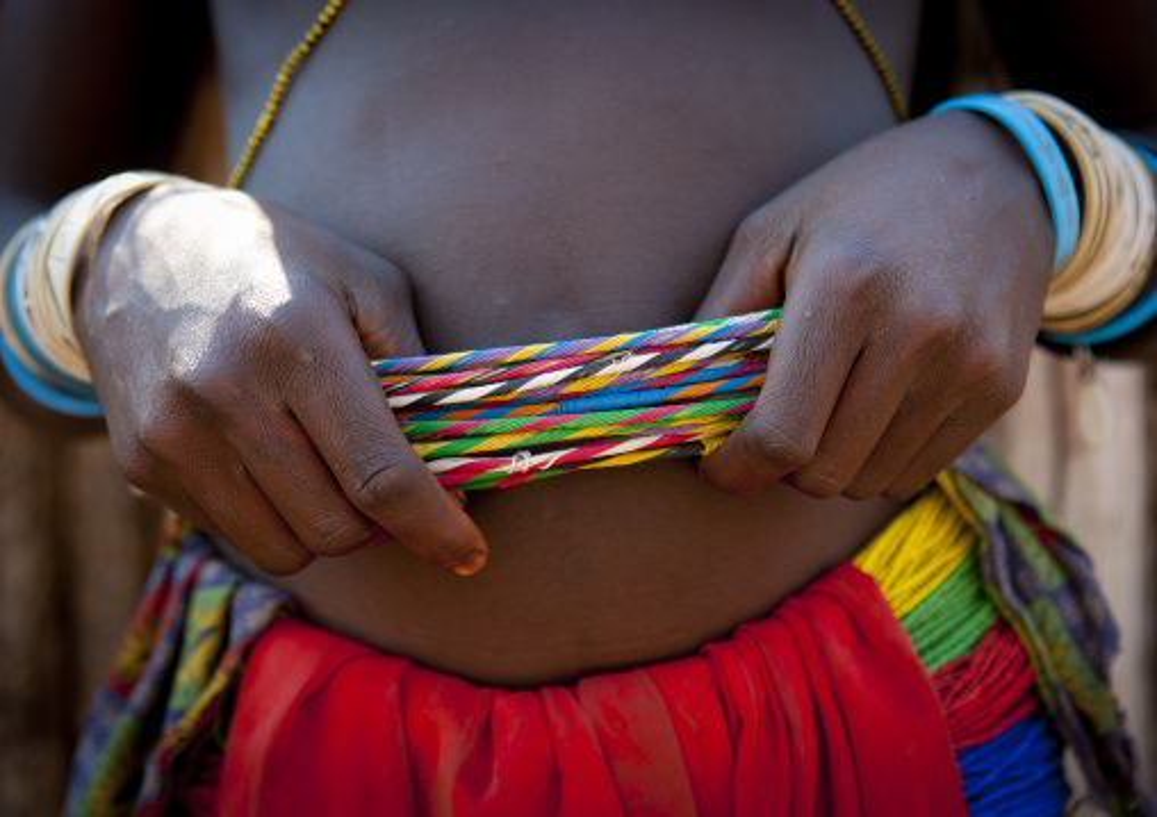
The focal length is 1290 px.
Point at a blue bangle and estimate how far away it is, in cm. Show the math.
Pixel: (1039, 160)
Endpoints: (989, 94), (1076, 249)
Size in the image = √((1076 - 989)² + (249 - 94)²) = 178 px
Real size ≈ 5.0 cm
Depth = focal length · real size / size in the image = 1290 · 5.0 / 178 = 36.2 cm
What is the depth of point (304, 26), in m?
0.396
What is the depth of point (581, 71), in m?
0.374
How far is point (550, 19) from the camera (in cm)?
37.8
